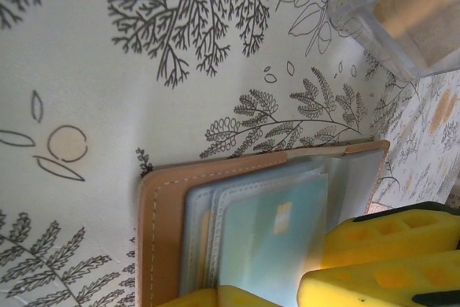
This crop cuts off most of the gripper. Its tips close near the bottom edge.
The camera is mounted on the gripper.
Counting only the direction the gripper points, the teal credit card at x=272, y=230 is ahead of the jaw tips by 17 millimetres.
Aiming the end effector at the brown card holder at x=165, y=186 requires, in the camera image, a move up.
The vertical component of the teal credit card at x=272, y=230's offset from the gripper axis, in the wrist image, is 15 millimetres up.
